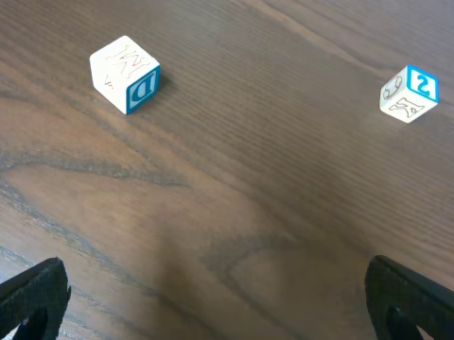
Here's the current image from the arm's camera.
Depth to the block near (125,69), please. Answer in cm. 17.7cm
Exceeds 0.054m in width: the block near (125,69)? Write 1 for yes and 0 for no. 0
